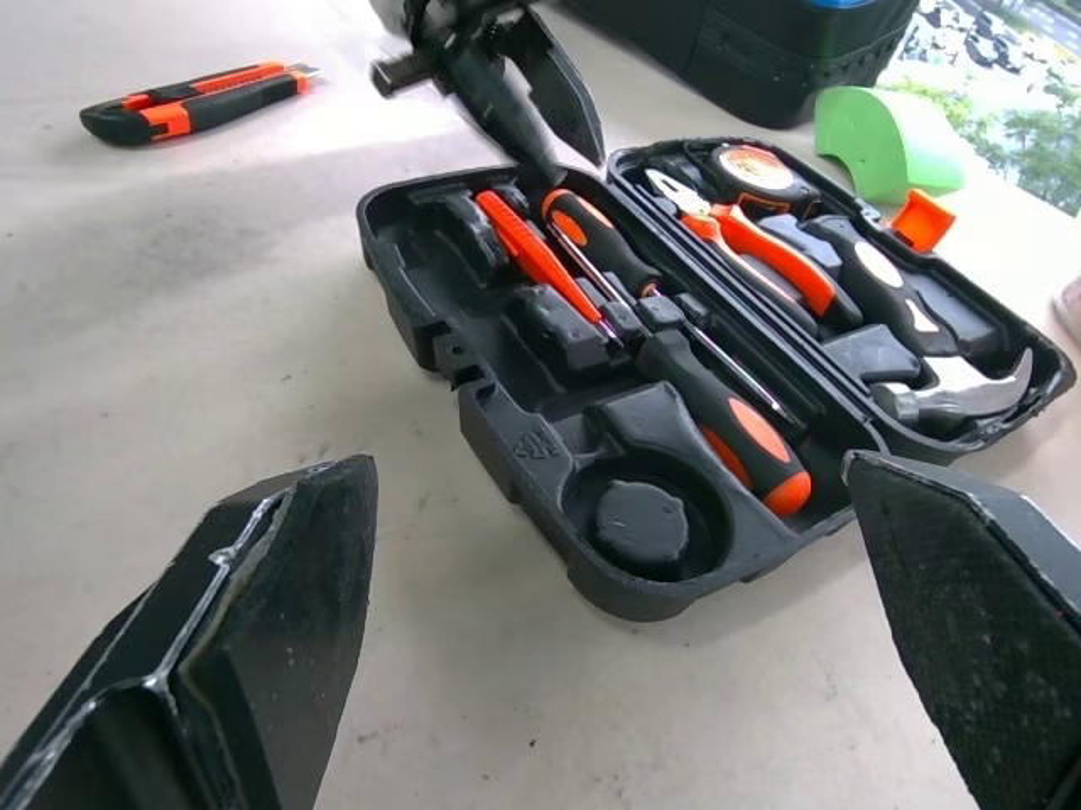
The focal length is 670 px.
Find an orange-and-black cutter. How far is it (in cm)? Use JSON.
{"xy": [195, 100], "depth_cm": 37.5}
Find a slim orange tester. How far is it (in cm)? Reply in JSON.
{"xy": [527, 250], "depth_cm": 31.2}
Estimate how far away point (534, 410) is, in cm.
26.6
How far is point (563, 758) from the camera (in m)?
0.19
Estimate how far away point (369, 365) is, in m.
0.28
